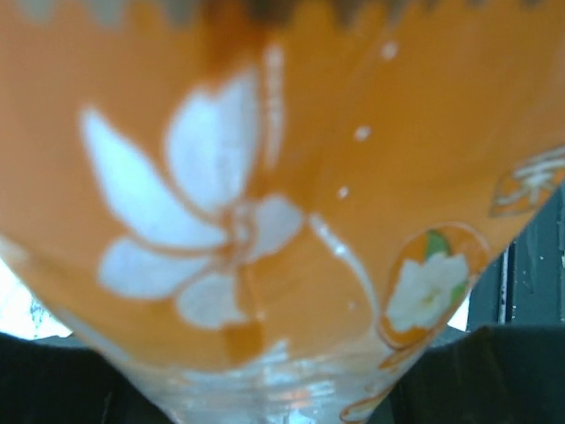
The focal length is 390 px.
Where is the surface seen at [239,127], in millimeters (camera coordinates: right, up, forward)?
(-5, 10, 45)

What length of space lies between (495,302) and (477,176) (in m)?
0.322

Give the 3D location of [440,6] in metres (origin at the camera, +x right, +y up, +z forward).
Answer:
(0.018, 0.023, 0.042)

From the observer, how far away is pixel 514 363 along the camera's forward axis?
0.031 m

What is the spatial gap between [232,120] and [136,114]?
0.037 feet

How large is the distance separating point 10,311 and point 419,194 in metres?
0.307

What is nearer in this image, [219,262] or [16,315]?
[219,262]

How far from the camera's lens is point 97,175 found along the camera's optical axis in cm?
4.7

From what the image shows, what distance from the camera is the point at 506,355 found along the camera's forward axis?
32 mm

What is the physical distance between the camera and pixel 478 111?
0.046 metres

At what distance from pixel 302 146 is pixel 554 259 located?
381mm

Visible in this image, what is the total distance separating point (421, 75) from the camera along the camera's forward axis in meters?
0.044

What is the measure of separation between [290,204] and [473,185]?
0.95 inches

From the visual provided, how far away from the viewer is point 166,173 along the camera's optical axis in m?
0.047

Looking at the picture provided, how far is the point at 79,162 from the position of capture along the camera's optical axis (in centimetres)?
4.6

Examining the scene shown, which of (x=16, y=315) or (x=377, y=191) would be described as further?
(x=16, y=315)

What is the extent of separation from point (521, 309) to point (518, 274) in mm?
31

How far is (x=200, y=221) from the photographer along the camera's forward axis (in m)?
0.048

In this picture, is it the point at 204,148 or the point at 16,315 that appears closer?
the point at 204,148

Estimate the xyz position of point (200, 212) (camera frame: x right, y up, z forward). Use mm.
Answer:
(-10, 0, 48)

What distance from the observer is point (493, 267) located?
33.6cm
